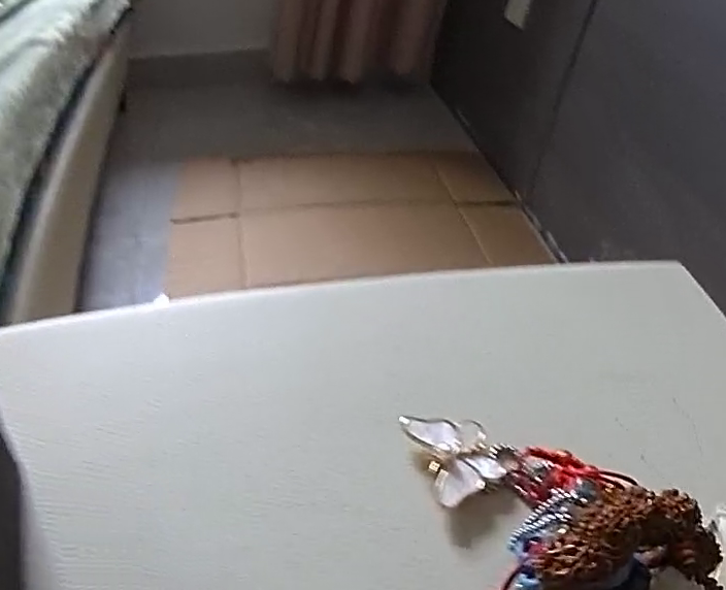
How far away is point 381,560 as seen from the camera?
7.58 inches

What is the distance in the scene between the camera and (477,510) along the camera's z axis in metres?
0.21

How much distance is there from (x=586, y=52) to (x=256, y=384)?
3.250 ft

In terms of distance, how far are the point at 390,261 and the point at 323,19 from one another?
76.2 centimetres

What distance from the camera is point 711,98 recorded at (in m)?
0.74

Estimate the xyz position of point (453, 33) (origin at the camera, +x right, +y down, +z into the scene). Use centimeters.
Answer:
(19.5, -70.7, 159.7)

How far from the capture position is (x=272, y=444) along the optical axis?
8.91 inches

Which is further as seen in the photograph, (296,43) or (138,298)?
(296,43)

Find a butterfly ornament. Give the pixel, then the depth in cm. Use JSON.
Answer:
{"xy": [456, 454], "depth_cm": 22.5}

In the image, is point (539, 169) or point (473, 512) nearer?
point (473, 512)

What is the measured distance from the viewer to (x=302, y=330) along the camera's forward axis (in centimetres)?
27.4

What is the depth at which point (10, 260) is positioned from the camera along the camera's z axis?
1.788ft

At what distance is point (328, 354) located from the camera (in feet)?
0.87

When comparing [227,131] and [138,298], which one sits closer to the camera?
[138,298]

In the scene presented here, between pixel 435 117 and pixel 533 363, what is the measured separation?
141.5cm

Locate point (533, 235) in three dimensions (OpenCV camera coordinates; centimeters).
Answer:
(32.0, -11.9, 118.9)

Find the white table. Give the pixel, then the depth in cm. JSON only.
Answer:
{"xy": [286, 459], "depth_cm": 22.1}

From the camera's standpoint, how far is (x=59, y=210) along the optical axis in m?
0.73

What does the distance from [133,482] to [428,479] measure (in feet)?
0.35
